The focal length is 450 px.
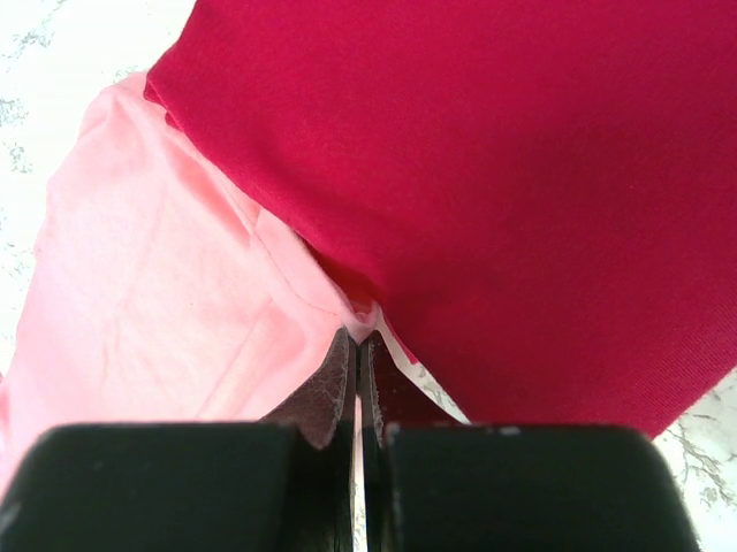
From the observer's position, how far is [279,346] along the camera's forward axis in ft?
0.76

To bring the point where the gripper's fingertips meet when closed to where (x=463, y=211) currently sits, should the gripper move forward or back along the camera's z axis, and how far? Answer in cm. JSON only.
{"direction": "back", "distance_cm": 2.3}

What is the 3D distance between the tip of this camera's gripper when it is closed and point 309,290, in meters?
0.05

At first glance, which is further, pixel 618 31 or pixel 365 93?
pixel 365 93

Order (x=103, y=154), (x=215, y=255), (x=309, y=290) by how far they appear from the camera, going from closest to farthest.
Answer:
(x=309, y=290) < (x=215, y=255) < (x=103, y=154)

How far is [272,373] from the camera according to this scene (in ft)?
0.78

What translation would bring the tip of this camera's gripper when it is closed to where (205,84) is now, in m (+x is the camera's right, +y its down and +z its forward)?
(-0.057, -0.091, 0.013)

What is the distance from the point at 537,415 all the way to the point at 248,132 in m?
0.13

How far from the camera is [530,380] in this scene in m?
0.13

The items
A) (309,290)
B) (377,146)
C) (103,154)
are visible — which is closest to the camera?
(377,146)

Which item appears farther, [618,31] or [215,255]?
[215,255]

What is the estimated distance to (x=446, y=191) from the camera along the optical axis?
0.417 feet

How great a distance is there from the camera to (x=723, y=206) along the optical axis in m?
0.11

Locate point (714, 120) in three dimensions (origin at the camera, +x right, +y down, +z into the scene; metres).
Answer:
(0.083, -0.037, 0.106)

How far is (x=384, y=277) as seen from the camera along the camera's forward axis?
0.14 m

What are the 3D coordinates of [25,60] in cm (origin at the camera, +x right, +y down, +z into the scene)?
(-27.9, -17.8, 36.5)

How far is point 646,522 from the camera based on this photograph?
0.03m

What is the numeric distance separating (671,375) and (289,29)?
0.502 ft

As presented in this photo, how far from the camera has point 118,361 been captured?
32.5 cm

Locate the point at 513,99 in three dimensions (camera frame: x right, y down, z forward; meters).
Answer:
(0.040, -0.048, 0.121)

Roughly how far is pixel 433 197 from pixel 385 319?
4.1cm

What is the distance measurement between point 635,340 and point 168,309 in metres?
0.26

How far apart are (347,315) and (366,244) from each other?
27 mm

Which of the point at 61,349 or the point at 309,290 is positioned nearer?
the point at 309,290

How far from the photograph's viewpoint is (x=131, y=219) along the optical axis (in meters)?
0.29

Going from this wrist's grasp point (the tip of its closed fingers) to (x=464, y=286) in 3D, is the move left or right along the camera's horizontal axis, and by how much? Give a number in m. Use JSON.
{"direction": "right", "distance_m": 0.030}

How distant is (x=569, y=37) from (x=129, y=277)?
292 mm
